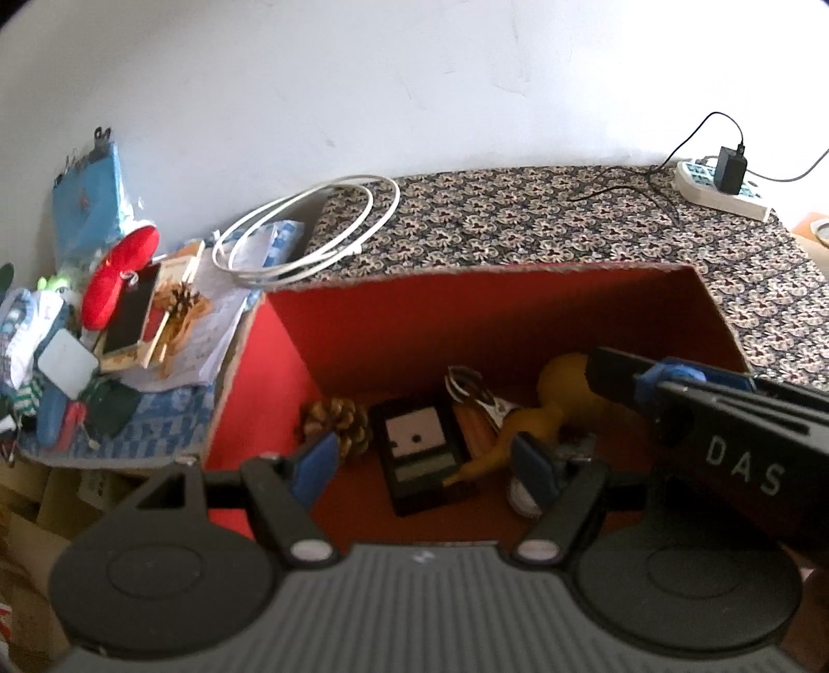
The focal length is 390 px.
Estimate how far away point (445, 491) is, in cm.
24.8
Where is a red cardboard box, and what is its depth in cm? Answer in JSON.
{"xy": [466, 321], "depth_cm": 25.6}
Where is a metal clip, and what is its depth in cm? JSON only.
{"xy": [474, 389], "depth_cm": 28.4}
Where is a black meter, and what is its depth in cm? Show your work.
Location: (422, 453)
Edges: (380, 463), (464, 437)
Size in the image = √((464 - 380)² + (463 - 437)²) = 88 px
Physical size ≈ 6.3 cm
Depth = focal length × physical size / size in the image = 390 × 6.3 / 88 = 27.9 cm
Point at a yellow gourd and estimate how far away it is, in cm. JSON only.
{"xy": [562, 396], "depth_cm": 25.1}
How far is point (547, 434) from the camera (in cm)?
24.1
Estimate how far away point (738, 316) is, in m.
0.320
